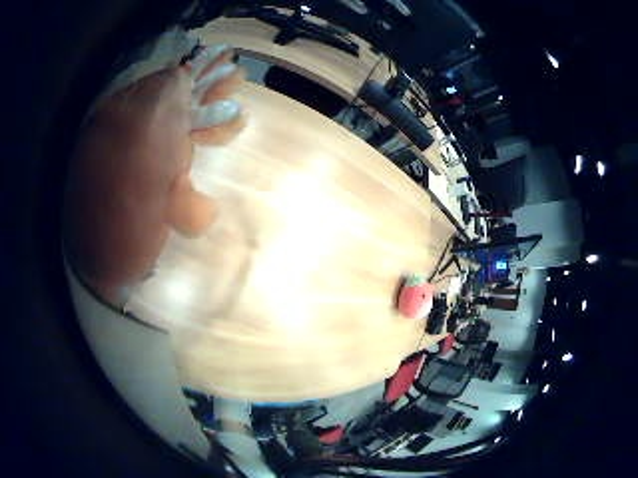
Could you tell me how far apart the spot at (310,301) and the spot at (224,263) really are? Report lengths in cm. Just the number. 17.5
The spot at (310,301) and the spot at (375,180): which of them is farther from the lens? spot at (375,180)
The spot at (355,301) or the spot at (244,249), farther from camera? spot at (355,301)
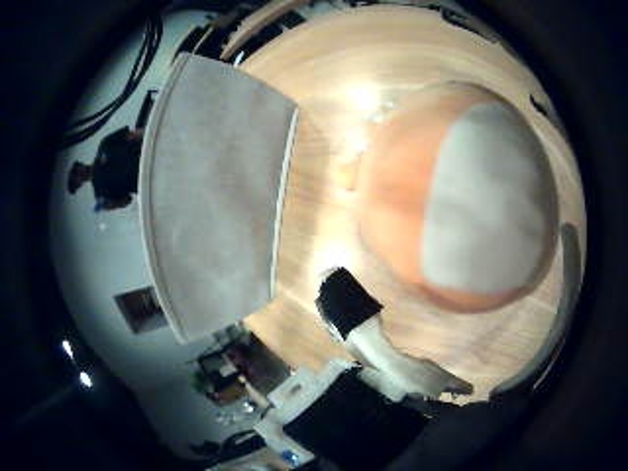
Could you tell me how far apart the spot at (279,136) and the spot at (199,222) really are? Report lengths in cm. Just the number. 13.3
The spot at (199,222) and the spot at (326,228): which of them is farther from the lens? spot at (326,228)
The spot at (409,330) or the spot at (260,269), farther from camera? spot at (260,269)
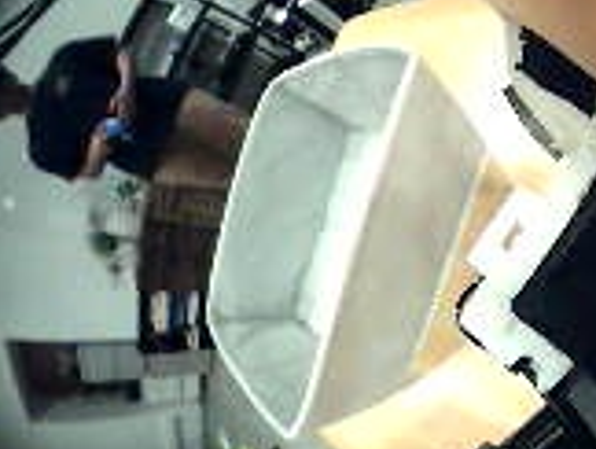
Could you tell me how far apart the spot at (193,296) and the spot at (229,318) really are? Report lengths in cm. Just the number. 230.6
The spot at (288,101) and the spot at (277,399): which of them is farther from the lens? spot at (288,101)
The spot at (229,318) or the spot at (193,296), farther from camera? spot at (193,296)
